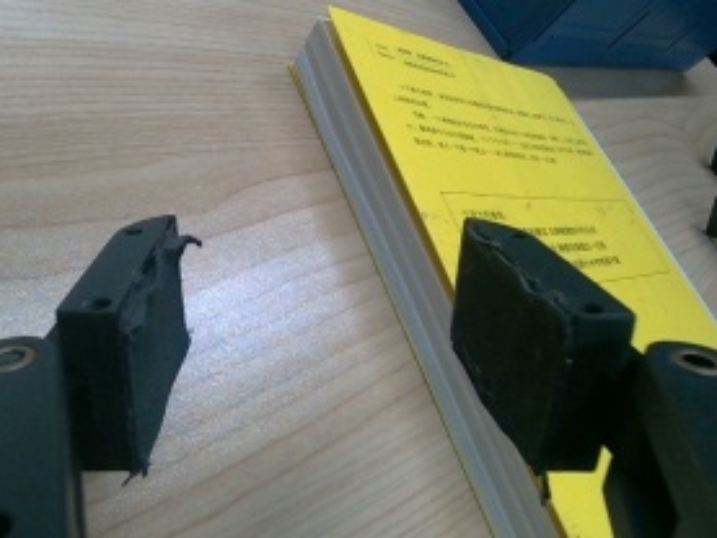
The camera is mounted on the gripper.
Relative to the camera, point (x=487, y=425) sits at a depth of 0.145 m.
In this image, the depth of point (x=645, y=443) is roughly 0.074 m.
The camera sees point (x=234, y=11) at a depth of 0.195 m.
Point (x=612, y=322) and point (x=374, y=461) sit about 0.078 m from each other.
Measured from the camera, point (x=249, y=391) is 0.127 m away.
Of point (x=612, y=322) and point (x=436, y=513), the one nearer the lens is point (x=612, y=322).
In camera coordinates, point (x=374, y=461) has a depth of 0.137 m.
